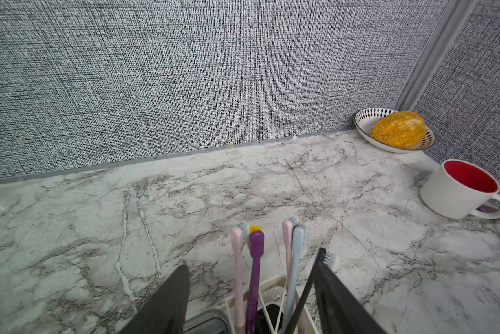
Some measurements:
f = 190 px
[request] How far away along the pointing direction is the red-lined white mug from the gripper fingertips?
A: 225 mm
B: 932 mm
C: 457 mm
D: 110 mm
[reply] A
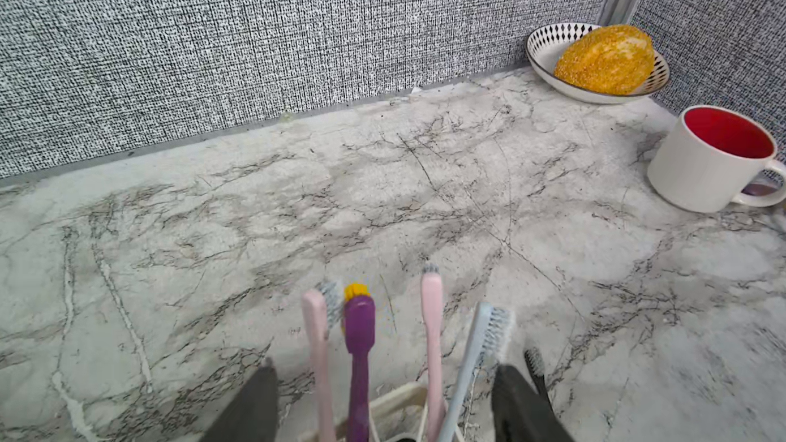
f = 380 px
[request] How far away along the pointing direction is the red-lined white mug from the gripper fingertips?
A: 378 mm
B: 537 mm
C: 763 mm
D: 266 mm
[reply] D
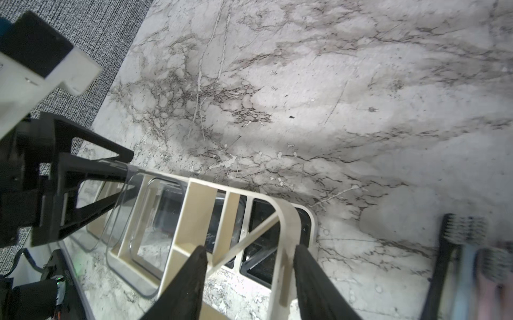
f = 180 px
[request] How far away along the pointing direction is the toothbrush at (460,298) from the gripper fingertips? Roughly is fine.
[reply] 12 mm
